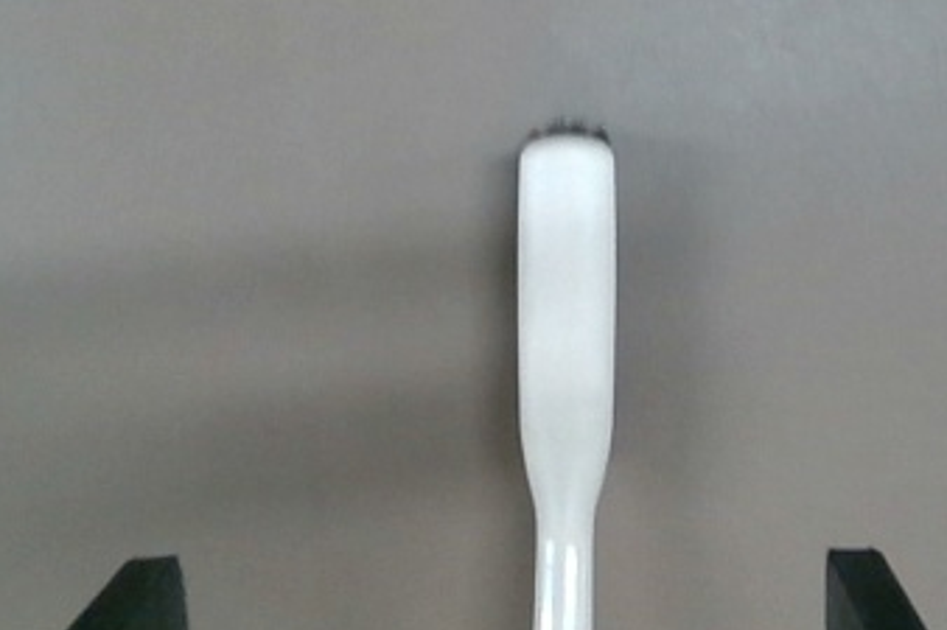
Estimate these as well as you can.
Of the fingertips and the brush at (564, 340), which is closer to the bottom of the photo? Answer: the fingertips
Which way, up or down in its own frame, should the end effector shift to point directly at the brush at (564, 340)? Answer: down
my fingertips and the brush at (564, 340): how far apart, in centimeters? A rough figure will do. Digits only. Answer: 27
